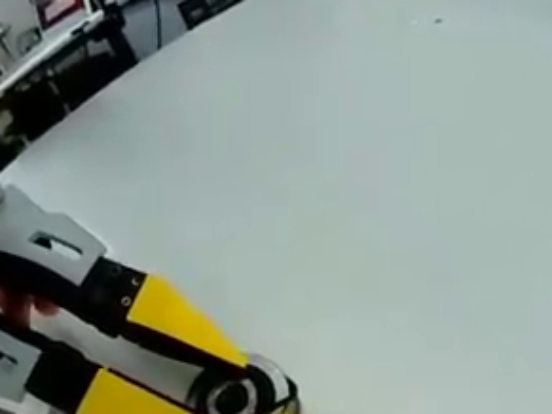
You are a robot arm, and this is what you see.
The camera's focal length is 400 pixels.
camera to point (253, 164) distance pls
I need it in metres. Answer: About 0.278 metres
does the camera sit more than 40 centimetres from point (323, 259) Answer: No
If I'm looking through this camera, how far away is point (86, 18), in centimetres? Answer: About 58.2 centimetres
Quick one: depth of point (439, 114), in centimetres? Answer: About 25.8 centimetres
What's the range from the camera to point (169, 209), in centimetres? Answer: About 26.9 centimetres
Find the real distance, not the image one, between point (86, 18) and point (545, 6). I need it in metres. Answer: About 0.699 metres
